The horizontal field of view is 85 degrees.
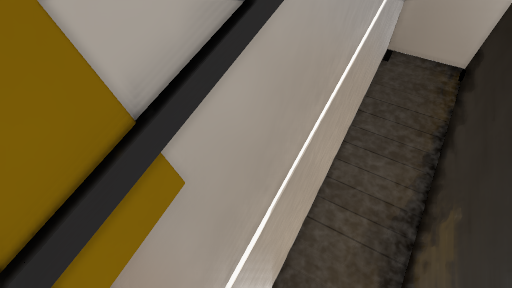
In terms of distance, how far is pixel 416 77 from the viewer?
2.01m

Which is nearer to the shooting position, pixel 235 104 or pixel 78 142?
pixel 78 142

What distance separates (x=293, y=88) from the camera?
0.45 metres

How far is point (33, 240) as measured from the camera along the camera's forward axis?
0.15m

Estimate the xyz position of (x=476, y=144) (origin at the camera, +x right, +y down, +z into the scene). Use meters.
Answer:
(0.952, 0.002, 1.200)

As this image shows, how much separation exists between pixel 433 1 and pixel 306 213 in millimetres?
1567

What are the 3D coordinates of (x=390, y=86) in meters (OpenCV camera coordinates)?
(0.966, -0.413, 1.995)

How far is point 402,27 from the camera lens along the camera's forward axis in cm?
200.1

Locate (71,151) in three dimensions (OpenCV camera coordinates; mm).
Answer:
(-98, 4, 147)

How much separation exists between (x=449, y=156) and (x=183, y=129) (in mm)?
1672

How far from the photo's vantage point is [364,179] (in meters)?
1.66

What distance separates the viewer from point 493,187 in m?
0.91

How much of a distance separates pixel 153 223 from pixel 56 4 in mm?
179

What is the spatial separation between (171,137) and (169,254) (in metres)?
0.15

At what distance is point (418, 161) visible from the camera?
1.68m

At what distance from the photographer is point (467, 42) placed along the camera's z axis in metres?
1.86

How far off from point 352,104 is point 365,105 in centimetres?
55.0

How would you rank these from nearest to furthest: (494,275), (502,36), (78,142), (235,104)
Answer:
(78,142) → (235,104) → (494,275) → (502,36)

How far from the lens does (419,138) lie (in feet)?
5.77

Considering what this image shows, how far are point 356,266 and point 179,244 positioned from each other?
1.37m

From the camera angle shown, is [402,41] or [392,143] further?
[402,41]

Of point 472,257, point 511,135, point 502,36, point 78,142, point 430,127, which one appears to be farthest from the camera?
point 430,127

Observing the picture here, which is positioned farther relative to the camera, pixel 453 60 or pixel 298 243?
pixel 453 60
